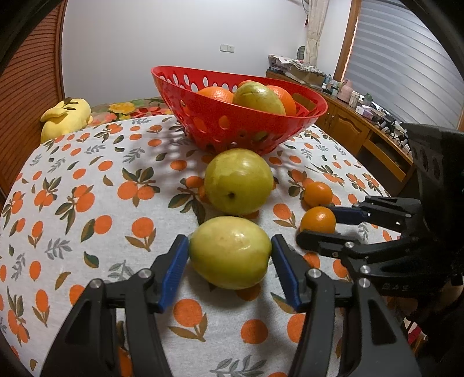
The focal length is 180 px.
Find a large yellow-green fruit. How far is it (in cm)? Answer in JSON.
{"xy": [239, 181], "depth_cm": 13.4}
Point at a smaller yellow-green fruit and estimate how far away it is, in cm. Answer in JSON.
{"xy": [230, 252], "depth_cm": 9.6}
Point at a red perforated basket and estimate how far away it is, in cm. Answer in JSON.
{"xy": [290, 124], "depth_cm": 15.8}
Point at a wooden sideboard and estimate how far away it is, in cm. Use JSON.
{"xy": [348, 127], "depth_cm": 116.0}
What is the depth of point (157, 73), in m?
0.190
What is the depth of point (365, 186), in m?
0.268
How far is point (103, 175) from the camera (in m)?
0.176
